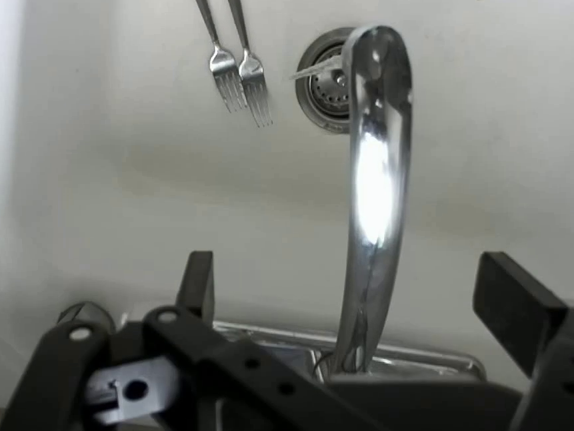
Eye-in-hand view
**Is distance camera to the point at column 23, row 151 smaller than 670 millimetres?**
Yes.

**Is distance camera to the point at column 93, row 358 smaller than 50 millimetres?**
No.

**Is distance camera to the point at column 369, row 3 smaller than 400 millimetres?**
No.

**Is distance camera to the point at column 59, row 207 smaller than 790 millimetres?**
Yes.

